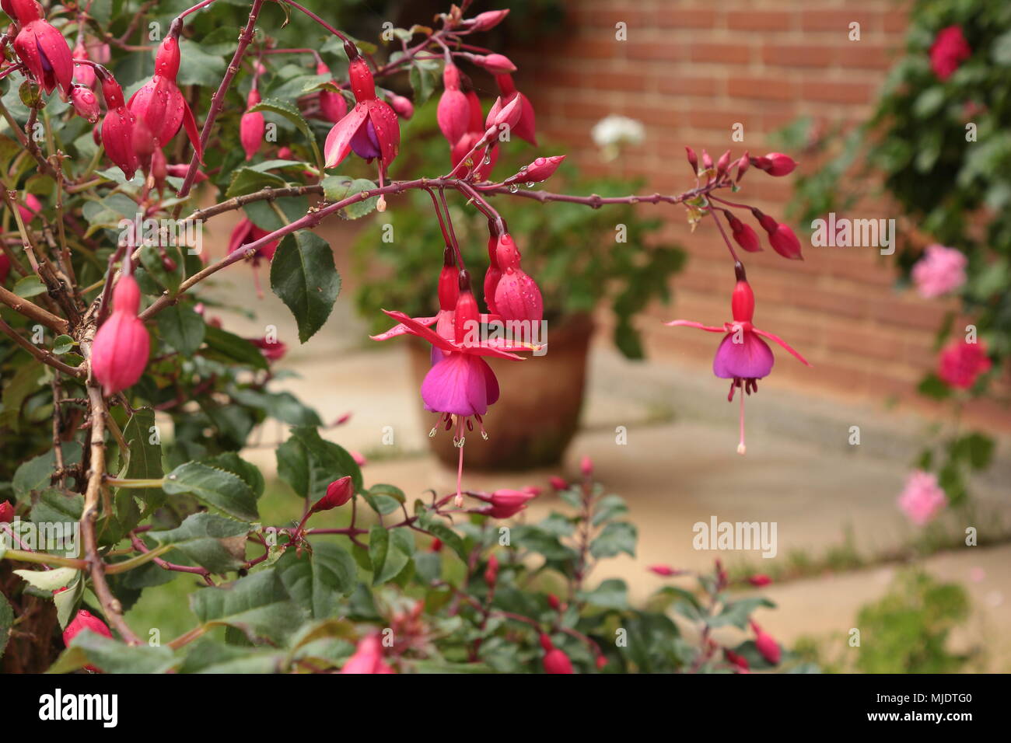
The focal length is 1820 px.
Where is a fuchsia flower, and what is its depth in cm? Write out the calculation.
Pixel: (741, 348)
Endpoints: (735, 263), (743, 453)
Span in pixels = sqrt((743 - 735)^2 + (453 - 263)^2) = 190 px
Physical span ≈ 7.0 cm
Depth = focal length * physical span / span in pixels = 1820 * 7.0 / 190 = 67.1 cm
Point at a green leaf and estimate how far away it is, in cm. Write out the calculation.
Pixel: (251, 607)
Endpoints: (190, 599), (306, 614)
Span in pixels = sqrt((306 - 190)^2 + (614 - 599)^2) = 117 px
Physical span ≈ 3.7 cm
Depth = focal length * physical span / span in pixels = 1820 * 3.7 / 117 = 57.6 cm
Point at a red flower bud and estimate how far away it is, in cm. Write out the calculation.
Pixel: (120, 340)
Endpoints: (113, 393), (130, 275)
Span in pixels = sqrt((130 - 113)^2 + (393 - 275)^2) = 119 px
Physical span ≈ 3.4 cm
Depth = focal length * physical span / span in pixels = 1820 * 3.4 / 119 = 52.0 cm
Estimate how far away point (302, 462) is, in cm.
75.6
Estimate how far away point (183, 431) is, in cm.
89.9
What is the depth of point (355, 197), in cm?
62.4
